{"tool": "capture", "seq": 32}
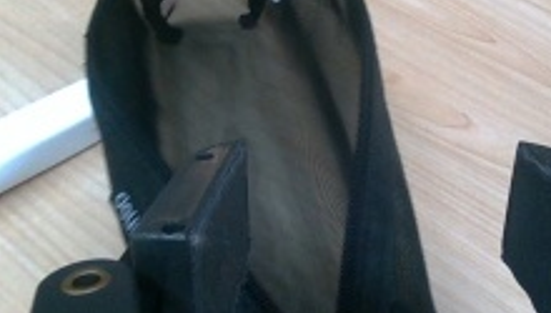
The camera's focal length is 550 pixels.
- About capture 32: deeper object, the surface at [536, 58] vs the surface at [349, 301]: surface at [536, 58]
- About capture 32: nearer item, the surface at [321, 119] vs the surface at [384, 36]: surface at [321, 119]
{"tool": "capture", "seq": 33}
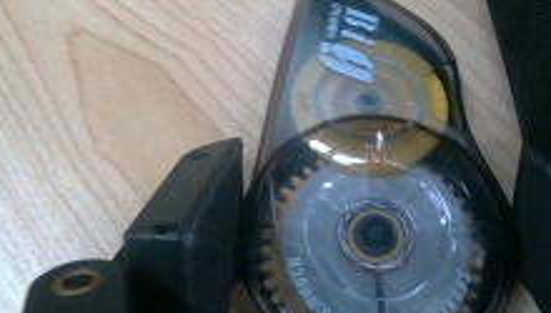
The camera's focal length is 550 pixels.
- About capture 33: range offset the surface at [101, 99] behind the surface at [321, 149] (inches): 1.5
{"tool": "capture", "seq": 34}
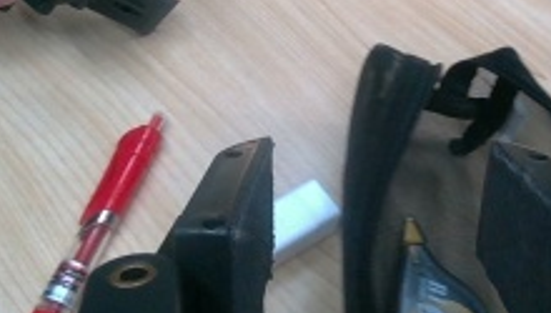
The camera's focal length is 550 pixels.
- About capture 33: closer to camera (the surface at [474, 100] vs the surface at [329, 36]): surface at [329, 36]
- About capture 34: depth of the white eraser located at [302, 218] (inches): 8.4
